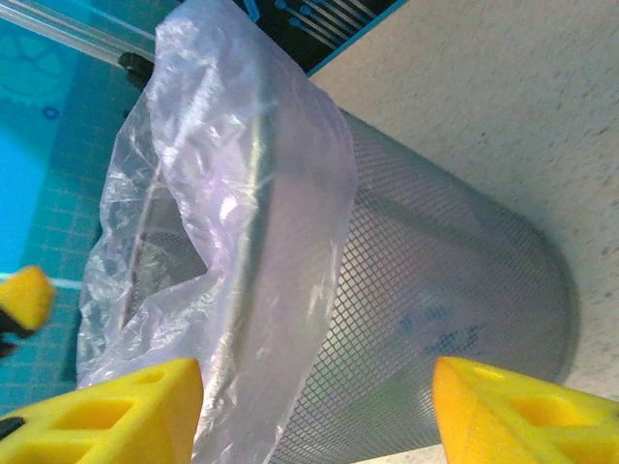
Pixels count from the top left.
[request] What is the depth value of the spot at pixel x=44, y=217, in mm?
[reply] 722 mm
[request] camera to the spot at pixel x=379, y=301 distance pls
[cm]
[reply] 16.0 cm
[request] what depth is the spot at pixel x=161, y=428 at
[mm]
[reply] 70 mm
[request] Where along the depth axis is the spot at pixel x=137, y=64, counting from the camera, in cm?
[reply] 60.5 cm
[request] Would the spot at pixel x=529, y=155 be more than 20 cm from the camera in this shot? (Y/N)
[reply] Y
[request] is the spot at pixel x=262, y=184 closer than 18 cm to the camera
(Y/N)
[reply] Y
